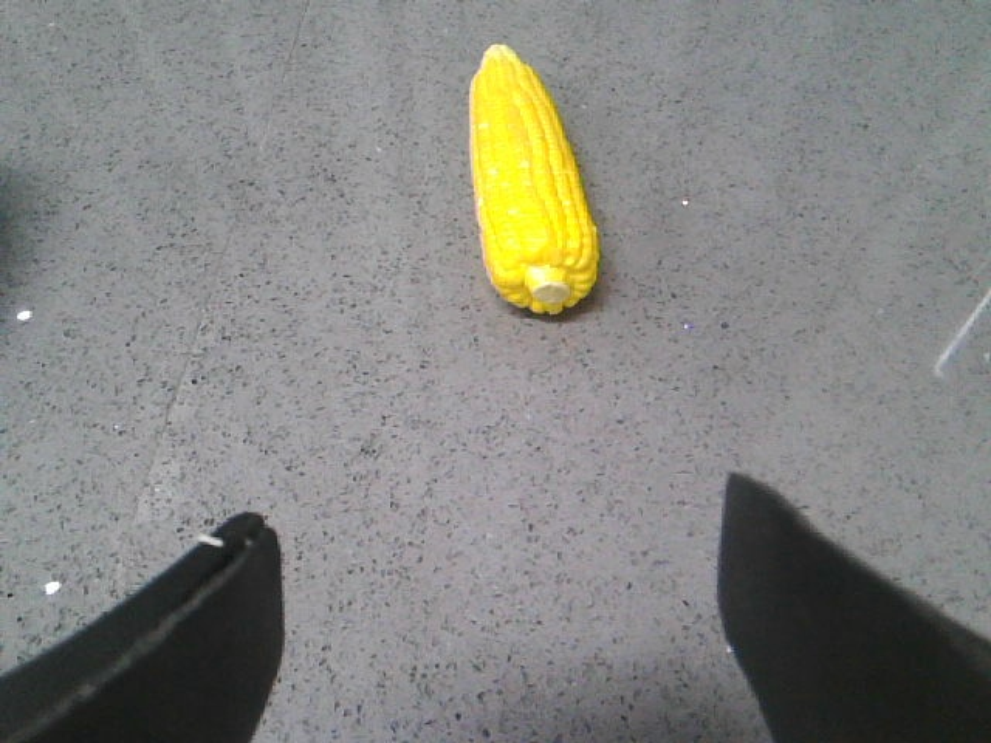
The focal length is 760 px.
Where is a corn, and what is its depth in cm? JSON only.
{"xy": [534, 220], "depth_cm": 31.8}
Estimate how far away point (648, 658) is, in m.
0.26
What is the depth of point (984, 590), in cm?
27.7
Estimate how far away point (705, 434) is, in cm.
31.3
